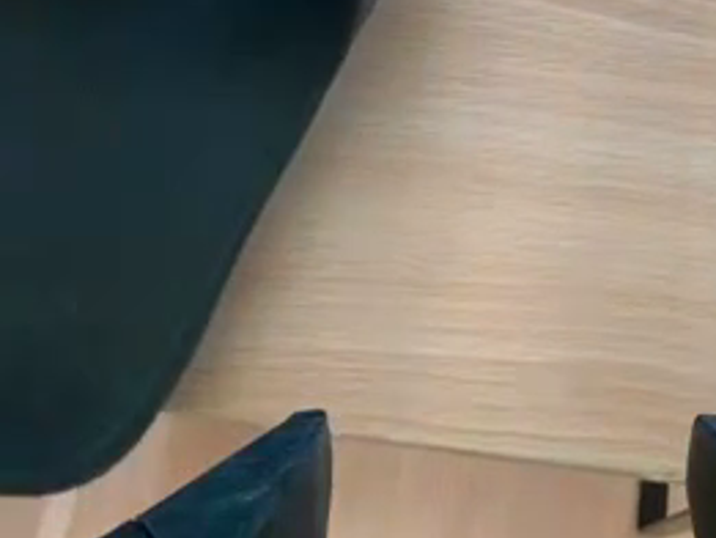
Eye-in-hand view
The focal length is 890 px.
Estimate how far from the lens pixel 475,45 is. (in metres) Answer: 0.24
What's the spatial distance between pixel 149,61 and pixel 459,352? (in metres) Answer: 0.10
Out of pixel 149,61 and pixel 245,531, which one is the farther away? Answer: pixel 149,61
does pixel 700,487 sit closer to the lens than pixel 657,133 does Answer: yes
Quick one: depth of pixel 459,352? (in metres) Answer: 0.21
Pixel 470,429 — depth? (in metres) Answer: 0.20
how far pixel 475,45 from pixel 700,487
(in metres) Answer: 0.17
